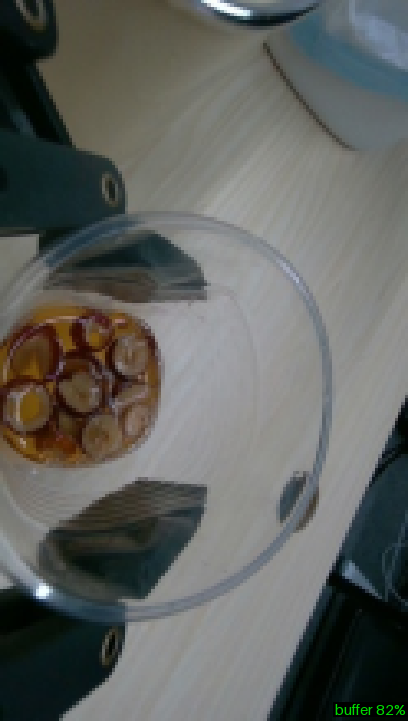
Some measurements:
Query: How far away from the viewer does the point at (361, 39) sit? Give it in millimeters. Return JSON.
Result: {"result_mm": 205}
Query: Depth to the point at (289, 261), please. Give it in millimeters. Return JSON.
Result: {"result_mm": 282}
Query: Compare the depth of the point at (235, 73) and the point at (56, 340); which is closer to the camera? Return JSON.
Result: {"result": "point at (56, 340)"}
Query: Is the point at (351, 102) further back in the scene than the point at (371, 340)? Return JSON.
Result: {"result": false}
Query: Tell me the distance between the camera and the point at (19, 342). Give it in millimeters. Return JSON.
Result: {"result_mm": 85}
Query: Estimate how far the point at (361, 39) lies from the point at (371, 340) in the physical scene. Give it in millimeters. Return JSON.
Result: {"result_mm": 232}
